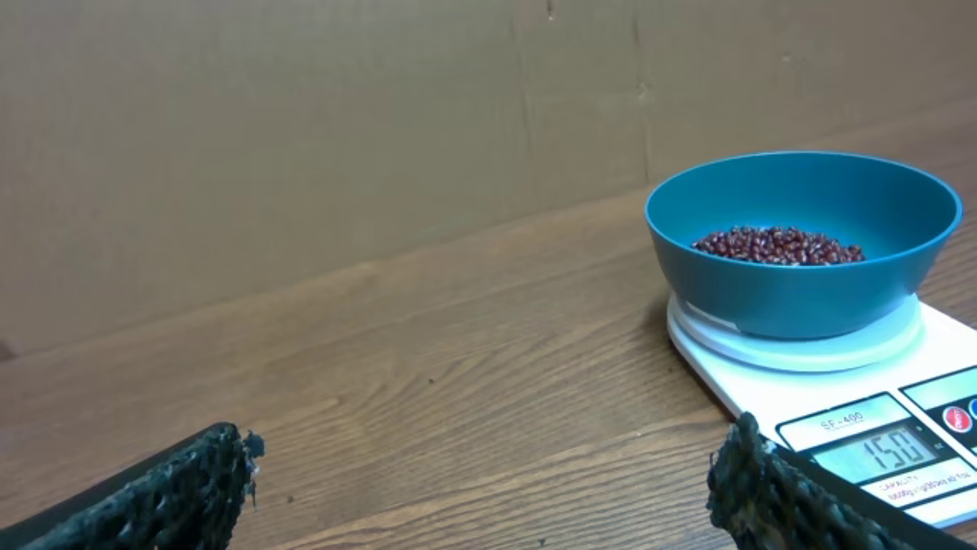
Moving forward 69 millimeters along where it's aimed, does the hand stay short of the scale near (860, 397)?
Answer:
Yes
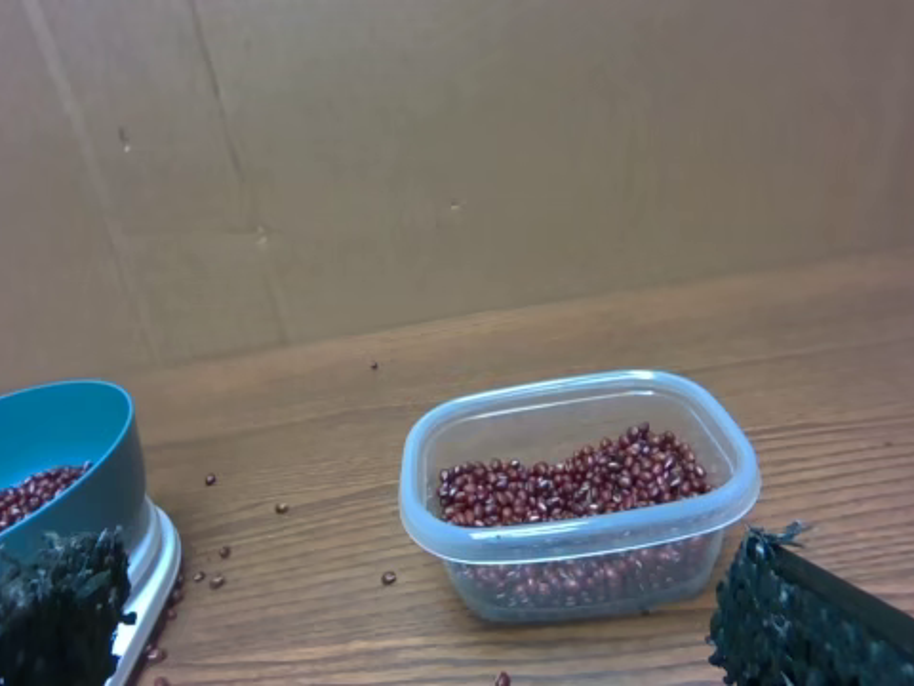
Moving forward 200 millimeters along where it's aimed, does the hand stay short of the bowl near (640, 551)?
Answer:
No
